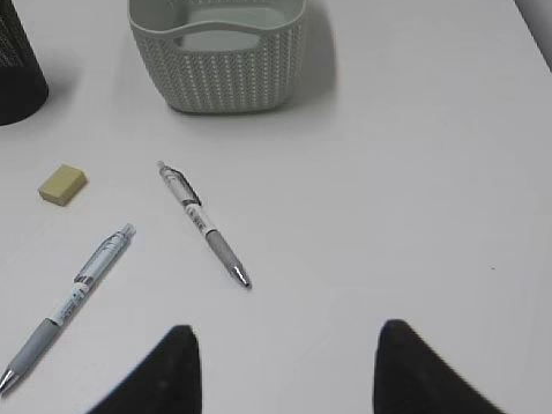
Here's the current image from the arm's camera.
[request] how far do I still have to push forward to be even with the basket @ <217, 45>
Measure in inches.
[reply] Estimated 15.8in.
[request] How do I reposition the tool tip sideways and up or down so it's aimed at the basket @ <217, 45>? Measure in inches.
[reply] Slide 2.1in left and 1.2in up.
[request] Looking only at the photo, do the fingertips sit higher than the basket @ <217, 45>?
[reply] No.
